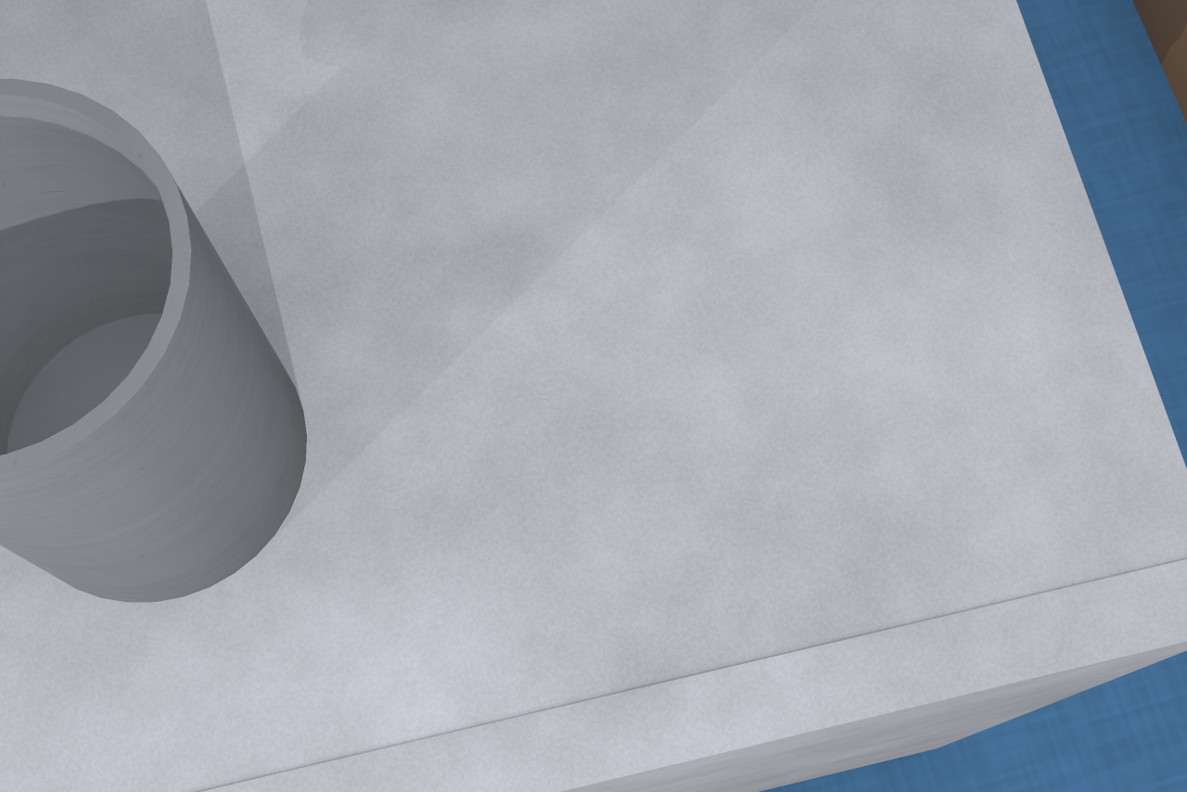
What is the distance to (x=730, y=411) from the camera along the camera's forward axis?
34.9 cm

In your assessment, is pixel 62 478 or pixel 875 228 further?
pixel 875 228

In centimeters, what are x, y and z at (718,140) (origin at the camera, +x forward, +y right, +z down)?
(37.0, 3.0, -6.2)

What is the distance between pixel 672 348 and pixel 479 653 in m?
0.083

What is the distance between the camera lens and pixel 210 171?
367 millimetres

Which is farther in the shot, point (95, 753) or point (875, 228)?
point (875, 228)

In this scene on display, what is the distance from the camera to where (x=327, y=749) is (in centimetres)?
32.5

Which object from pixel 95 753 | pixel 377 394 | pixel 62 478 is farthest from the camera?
pixel 377 394

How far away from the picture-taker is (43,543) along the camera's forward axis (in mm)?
277

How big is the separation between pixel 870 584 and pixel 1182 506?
2.89 inches

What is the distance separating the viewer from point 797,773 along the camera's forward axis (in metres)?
0.538

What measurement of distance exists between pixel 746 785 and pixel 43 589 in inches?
11.11

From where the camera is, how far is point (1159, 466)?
0.345 metres

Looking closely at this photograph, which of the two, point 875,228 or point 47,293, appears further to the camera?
point 875,228

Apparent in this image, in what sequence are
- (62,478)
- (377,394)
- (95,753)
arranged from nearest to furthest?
(62,478), (95,753), (377,394)

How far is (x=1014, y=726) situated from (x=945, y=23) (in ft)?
1.161

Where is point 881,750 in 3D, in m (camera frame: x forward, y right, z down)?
(0.516, 0.098, 0.120)

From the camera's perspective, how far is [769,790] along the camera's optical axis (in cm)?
62.5

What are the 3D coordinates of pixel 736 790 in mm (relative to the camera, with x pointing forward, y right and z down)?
(555, 52, 144)

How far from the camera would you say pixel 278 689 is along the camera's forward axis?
32.9cm

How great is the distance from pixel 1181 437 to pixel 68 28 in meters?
0.501

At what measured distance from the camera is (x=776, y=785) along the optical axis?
1.964 feet

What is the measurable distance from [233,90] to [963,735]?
0.355 metres
